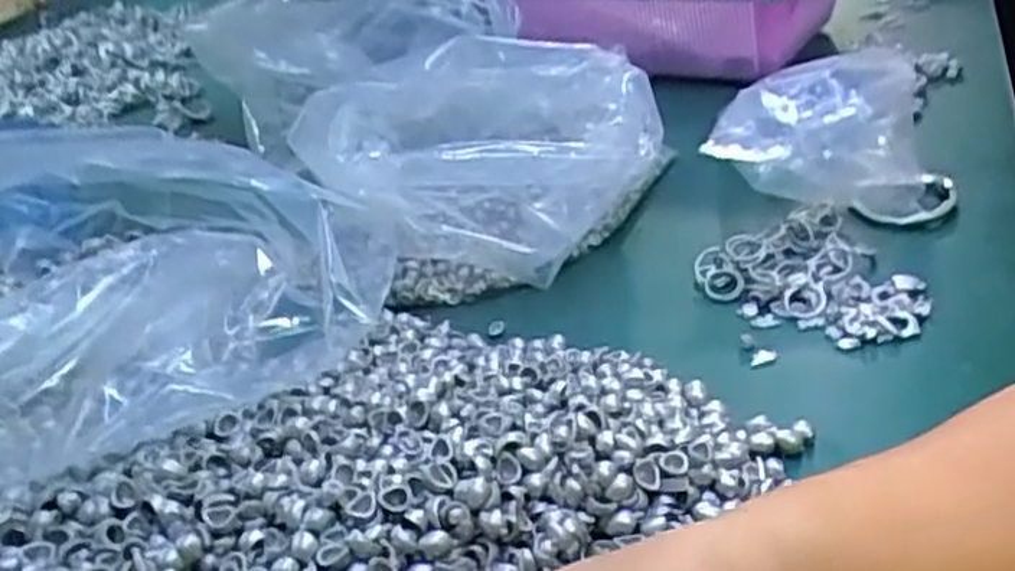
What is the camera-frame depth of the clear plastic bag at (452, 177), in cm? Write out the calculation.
Edges: (287, 140), (663, 140)
True size across the line of sight ≈ 22.7 cm
Size in the image = 663 - 287 = 376 px
Focal length ≈ 920 px
Depth = focal length × true size / size in the image = 920 × 22.7 / 376 = 55.5 cm
